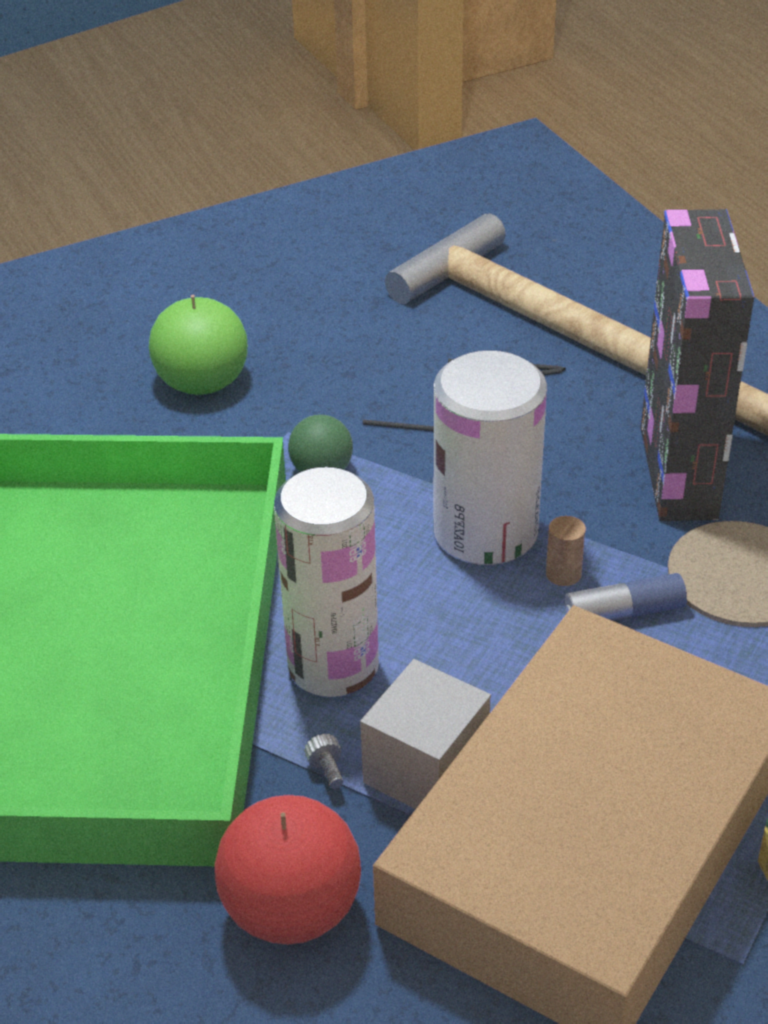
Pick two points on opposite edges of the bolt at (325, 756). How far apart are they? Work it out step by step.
Real size ≈ 3.0 cm
Edges: (316, 736), (338, 786)
Size in pixels = sqrt((338 - 316)^2 + (786 - 736)^2) = 55 px
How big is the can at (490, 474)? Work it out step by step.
Real size ≈ 13.2 cm
Edges: (490, 351), (490, 564)
Size in pixels = 564 - 351 = 213 px
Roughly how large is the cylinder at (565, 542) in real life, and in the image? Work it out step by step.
Real size ≈ 4.3 cm
Edges: (563, 585), (567, 516)
Size in pixels = sqrt((567 - 563)^2 + (585 - 516)^2) = 69 px
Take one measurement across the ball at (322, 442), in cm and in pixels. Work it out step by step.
Real size ≈ 4.1 cm
Edges: (288, 445), (351, 440)
Size in pixels = sqrt((351 - 288)^2 + (445 - 440)^2) = 63 px
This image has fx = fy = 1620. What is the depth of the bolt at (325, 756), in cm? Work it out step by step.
Depth = focal length * real size / size in pixels = 1620 * 3.0 / 55 = 88.4 cm
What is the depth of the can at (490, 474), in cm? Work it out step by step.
Depth = focal length * real size / size in pixels = 1620 * 13.2 / 213 = 100.4 cm
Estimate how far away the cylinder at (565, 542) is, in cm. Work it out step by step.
Depth = focal length * real size / size in pixels = 1620 * 4.3 / 69 = 101.0 cm
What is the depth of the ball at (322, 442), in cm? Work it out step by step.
Depth = focal length * real size / size in pixels = 1620 * 4.1 / 63 = 105.4 cm
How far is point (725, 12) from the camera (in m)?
3.285
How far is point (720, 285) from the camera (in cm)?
92.8
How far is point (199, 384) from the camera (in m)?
1.114
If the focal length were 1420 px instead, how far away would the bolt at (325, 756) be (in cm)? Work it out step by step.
Depth = focal length * real size / size in pixels = 1420 * 3.0 / 55 = 77.5 cm
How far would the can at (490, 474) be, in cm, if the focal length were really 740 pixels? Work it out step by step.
Depth = focal length * real size / size in pixels = 740 * 13.2 / 213 = 45.9 cm
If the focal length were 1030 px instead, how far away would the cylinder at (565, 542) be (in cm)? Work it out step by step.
Depth = focal length * real size / size in pixels = 1030 * 4.3 / 69 = 64.2 cm
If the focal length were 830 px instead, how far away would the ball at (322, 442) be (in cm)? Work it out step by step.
Depth = focal length * real size / size in pixels = 830 * 4.1 / 63 = 54.0 cm
